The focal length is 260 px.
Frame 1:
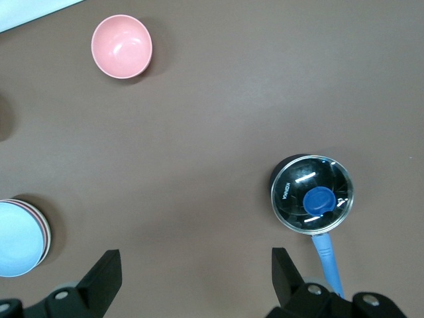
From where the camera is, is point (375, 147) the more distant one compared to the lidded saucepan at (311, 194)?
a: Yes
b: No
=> a
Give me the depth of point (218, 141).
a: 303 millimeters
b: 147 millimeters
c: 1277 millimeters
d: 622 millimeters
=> d
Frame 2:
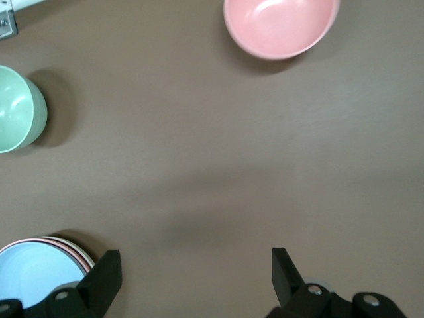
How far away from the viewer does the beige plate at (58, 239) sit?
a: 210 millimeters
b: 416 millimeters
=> b
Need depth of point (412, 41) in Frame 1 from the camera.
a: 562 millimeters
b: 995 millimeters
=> a
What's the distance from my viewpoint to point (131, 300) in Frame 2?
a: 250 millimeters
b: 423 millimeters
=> b
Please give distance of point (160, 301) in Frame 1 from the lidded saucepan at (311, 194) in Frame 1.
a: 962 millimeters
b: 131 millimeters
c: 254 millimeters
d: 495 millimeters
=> d
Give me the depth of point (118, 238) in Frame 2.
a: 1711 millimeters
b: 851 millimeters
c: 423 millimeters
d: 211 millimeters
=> c
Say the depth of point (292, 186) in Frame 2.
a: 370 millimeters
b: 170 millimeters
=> a
